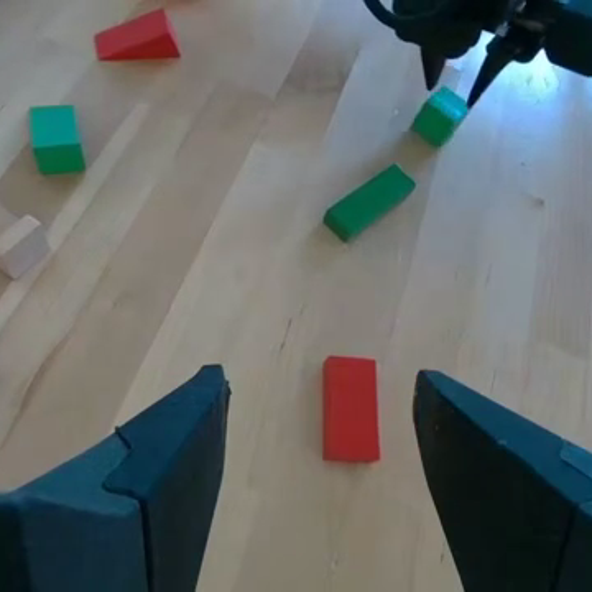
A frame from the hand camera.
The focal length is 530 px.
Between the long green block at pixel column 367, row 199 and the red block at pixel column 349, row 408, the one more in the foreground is the red block.
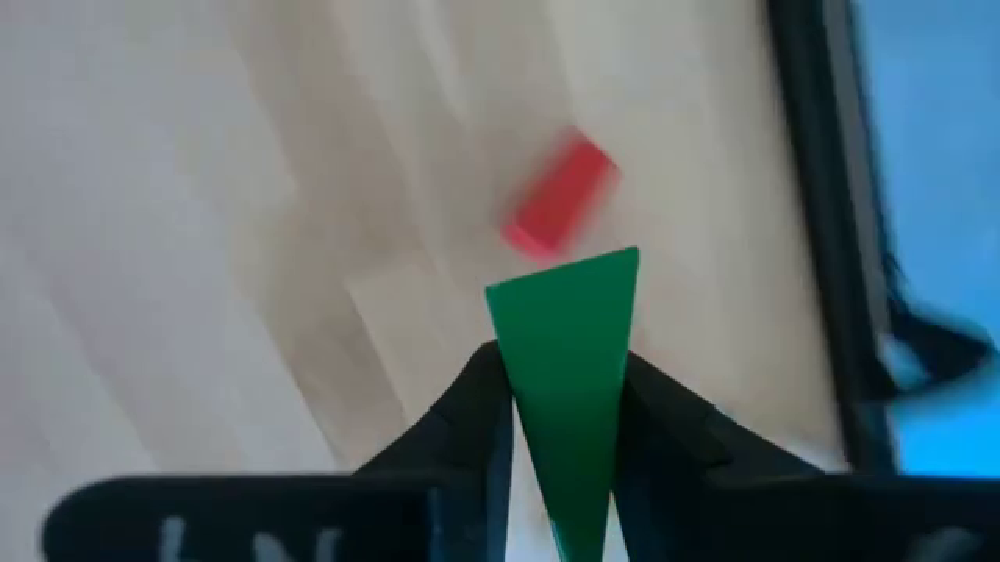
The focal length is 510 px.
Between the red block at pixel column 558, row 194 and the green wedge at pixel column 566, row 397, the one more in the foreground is the green wedge.
